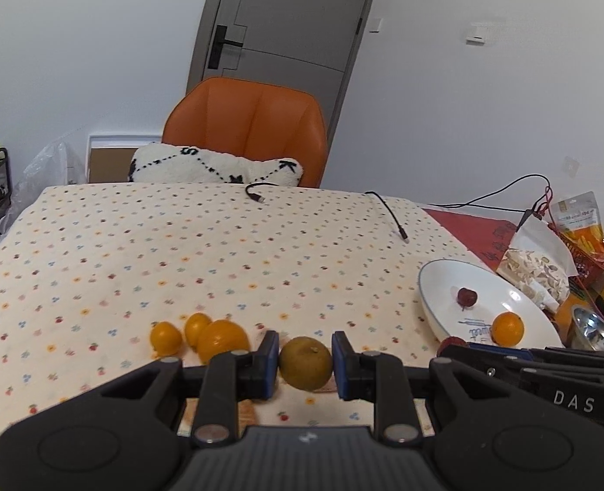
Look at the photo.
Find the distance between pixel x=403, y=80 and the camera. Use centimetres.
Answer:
133.6 cm
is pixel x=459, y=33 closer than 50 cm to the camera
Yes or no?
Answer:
No
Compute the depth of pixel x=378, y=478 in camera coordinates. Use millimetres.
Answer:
45 mm
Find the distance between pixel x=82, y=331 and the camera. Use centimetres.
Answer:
21.1 cm
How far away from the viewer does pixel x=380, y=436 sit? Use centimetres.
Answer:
5.8 cm
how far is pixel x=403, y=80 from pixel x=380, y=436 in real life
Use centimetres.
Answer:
158.8 cm
